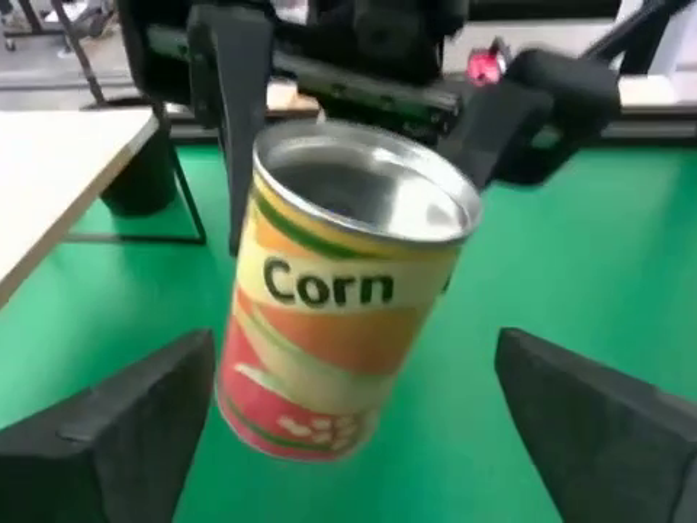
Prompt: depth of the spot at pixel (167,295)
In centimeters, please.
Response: Looks like 41.8 centimeters.

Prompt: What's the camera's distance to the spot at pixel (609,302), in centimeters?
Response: Looks like 39.4 centimeters.

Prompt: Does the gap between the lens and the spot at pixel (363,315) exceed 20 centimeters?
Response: No.

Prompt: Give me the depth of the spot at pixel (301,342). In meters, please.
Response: Approximately 0.110 meters.

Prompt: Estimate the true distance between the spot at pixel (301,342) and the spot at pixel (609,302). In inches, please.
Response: About 14.2 inches.

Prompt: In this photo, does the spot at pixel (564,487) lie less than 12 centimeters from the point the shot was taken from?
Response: Yes.

